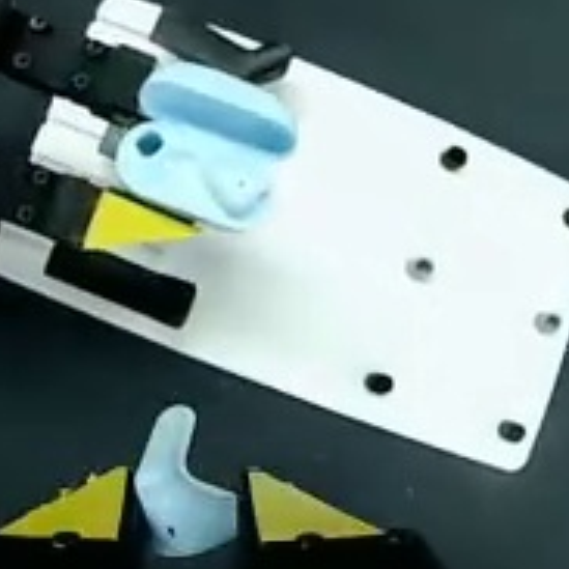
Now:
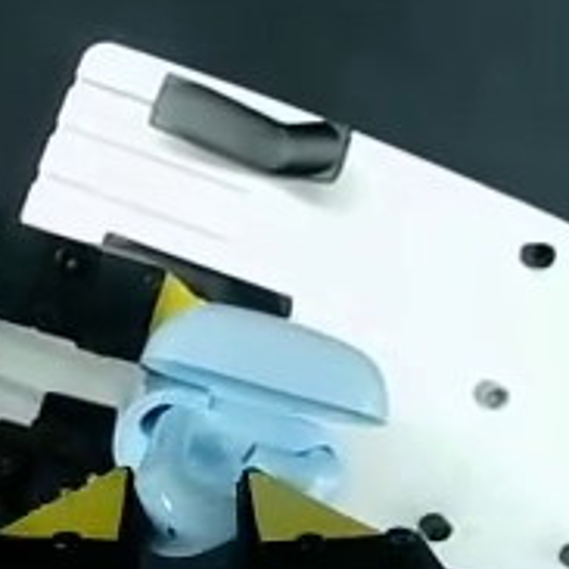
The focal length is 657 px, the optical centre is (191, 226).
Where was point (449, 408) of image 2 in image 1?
[382, 276]
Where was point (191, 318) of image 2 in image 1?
[167, 64]
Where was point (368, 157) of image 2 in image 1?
[304, 74]
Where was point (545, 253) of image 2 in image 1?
[459, 156]
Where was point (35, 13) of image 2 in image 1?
out of view
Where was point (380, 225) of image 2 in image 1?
[322, 128]
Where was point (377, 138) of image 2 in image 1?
[321, 69]
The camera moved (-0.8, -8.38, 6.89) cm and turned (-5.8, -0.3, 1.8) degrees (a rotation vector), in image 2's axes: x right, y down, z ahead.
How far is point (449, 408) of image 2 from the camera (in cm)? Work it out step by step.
Same point in image 1: (382, 276)
Lens distortion: too large to triangulate
Depth ≈ 24.4 cm
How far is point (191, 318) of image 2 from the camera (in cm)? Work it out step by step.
Same point in image 1: (167, 64)
Lens distortion: small
Corrected for the turn = (167, 64) rotated by (5.8, 0.3, -1.8) degrees = (163, -8)
Disparity in y = -8 - 318 = -326 px
Pixels from centre = -8 - 226 = -234 px
Depth = (focal length · move down - pixels from centre · move ahead) / disparity = (657 · (-8.38) - (-234) · 6.89) / (-326) = (-5505.66 - (-1612.26)) / (-326) = -3893.4 / (-326) = 11.9 cm
